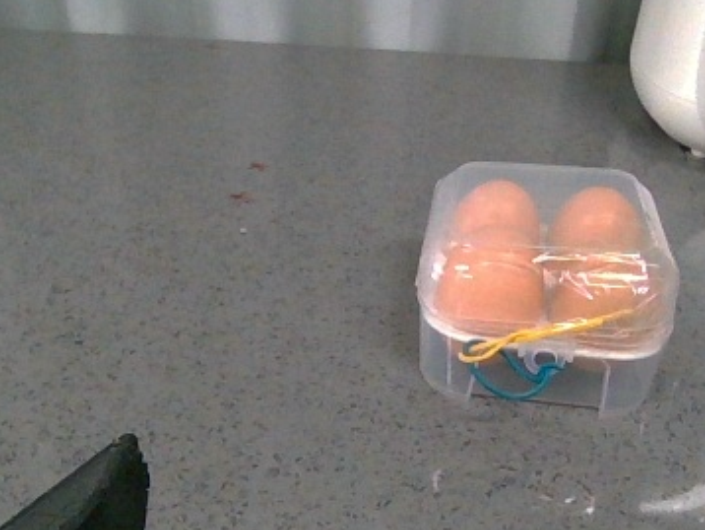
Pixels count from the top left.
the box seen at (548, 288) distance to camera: 294 millimeters.
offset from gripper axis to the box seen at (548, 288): Right by 48 millimeters / down by 74 millimeters.
